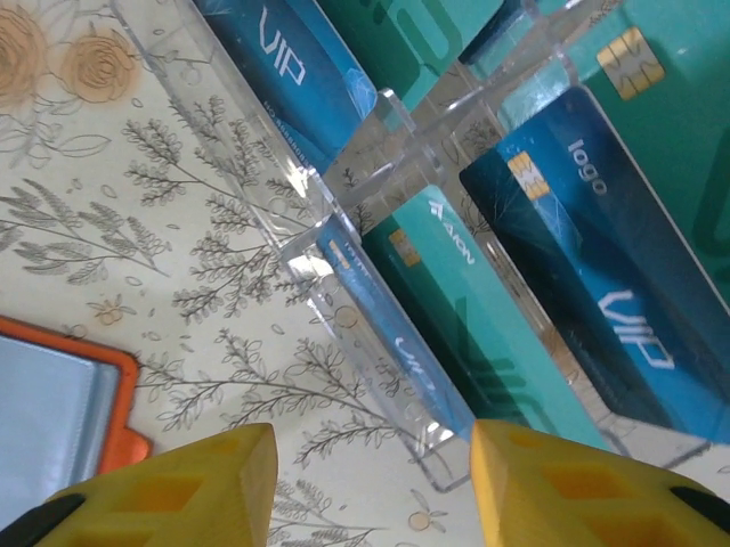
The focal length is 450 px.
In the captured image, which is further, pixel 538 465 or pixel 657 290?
pixel 657 290

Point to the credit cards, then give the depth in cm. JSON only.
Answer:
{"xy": [593, 262], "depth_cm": 10.1}

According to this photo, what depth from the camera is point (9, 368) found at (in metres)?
0.171

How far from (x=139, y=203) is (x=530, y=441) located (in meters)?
0.165

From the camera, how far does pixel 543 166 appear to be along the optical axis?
97mm

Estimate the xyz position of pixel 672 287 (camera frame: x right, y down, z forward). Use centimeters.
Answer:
(6.1, 0.3, 8.8)

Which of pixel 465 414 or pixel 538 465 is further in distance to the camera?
pixel 465 414

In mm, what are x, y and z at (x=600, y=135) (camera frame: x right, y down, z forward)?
(43, -25, 81)

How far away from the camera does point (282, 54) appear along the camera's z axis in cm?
12.3

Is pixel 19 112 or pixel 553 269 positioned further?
pixel 19 112

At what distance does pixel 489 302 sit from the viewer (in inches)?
4.48

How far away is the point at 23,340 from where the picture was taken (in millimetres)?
173

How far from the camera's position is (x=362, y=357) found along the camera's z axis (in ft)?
0.587

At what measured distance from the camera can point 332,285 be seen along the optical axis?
0.178m

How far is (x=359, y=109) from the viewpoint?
111mm

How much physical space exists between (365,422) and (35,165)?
0.168 meters

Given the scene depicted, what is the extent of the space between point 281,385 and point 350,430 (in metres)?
0.033

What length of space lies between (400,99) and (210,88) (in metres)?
0.096
